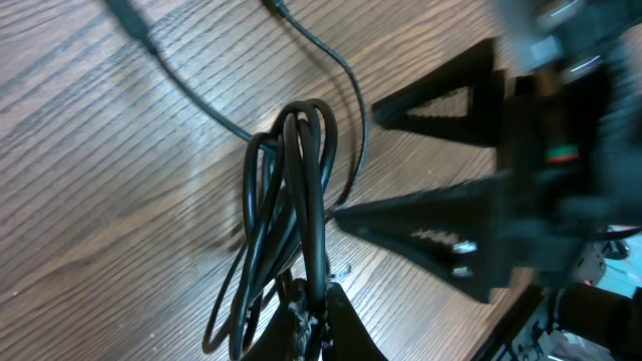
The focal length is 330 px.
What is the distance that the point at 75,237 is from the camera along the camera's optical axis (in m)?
0.214

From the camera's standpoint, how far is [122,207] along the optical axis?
225mm

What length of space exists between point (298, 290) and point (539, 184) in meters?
0.094

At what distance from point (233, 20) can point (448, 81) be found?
0.168 metres

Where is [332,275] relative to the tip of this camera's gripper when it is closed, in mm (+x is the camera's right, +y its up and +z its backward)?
(11, -52, -204)

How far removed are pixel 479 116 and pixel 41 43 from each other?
269 mm

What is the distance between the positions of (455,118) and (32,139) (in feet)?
0.855

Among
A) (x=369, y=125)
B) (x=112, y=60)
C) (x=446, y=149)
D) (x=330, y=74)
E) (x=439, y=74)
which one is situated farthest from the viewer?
(x=446, y=149)

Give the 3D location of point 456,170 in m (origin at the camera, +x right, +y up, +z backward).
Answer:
(0.148, 0.012, -0.357)

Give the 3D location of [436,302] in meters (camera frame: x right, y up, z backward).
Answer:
(0.127, -0.133, -0.358)

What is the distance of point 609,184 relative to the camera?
0.108 m

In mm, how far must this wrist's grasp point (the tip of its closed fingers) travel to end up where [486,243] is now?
66

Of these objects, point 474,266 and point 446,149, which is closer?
point 474,266

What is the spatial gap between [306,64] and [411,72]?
11.3cm

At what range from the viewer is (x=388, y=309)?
33.0 centimetres

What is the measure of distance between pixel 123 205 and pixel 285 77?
15.4 cm

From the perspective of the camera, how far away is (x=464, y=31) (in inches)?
13.70

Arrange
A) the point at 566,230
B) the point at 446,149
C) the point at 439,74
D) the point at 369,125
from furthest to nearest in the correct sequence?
the point at 446,149 > the point at 369,125 > the point at 439,74 > the point at 566,230

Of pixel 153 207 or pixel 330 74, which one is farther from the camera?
pixel 330 74

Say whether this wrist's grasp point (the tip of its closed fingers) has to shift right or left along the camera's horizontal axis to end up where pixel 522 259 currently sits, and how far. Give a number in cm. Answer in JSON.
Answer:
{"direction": "right", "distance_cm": 7.3}

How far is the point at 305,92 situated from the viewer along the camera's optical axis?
276mm

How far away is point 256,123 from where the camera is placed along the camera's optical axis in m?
0.260

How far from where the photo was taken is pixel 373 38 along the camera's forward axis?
30.1 cm

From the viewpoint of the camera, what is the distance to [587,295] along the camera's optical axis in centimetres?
36.8

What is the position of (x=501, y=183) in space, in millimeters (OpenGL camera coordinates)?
(67, -1, -121)

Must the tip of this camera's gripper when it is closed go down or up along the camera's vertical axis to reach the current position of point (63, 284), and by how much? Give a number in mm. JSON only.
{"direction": "down", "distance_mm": 34}

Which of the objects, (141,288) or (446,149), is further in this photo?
(446,149)
